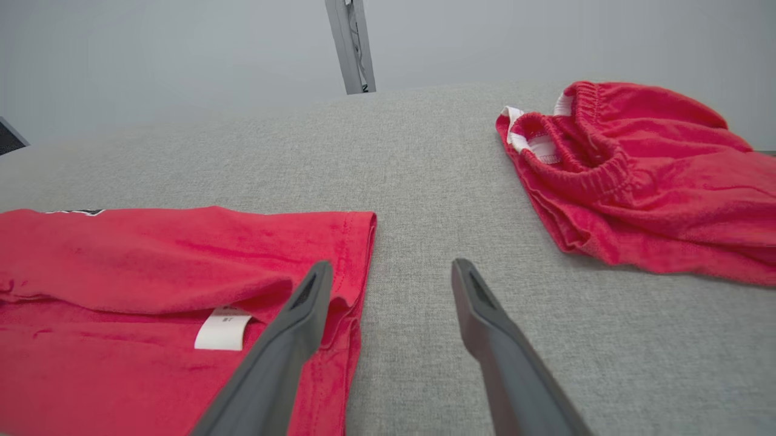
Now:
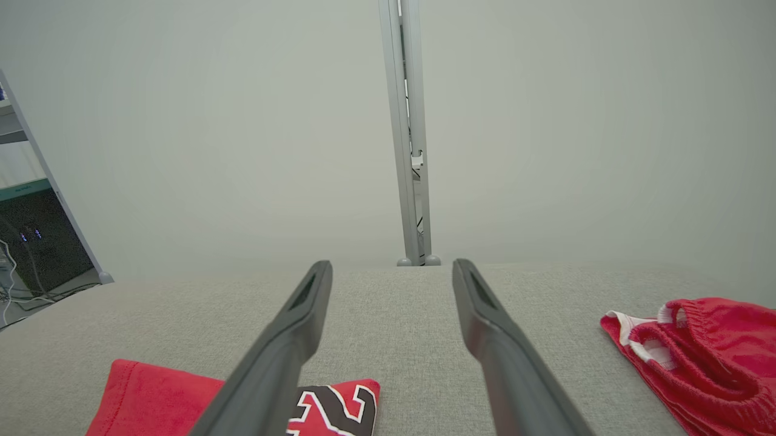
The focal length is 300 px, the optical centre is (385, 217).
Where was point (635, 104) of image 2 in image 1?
out of view
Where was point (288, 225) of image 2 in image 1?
[216, 72]
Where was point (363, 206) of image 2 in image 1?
[294, 40]
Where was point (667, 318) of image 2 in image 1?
[564, 110]
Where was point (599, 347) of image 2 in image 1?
[486, 149]
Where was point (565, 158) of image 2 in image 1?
out of view
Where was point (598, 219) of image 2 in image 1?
[565, 40]
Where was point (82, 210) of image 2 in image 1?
out of view
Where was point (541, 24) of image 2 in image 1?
out of view
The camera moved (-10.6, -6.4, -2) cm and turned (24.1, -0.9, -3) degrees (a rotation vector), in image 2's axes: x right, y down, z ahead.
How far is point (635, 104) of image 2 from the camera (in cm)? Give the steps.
Match in image 1: out of view, so can't triangulate
Estimated depth ≈ 52.8 cm
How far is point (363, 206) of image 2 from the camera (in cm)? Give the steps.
Match in image 1: (294, 40)
Lens distortion: small
Without the rotation = (294, 40) rotated by (-24.1, 0.9, 3) degrees = (316, 180)
Disparity in x = 316 − 363 = -47 px
Pixels from centre = 316 − 385 = -69 px
Depth = (focal length × move right − pixels from centre × move ahead) / disparity = (300 × (-10.6) − (-69) × (-2)) / (-47) = (-3180 − 138) / (-47) = -3318 / (-47) = 70.6 cm
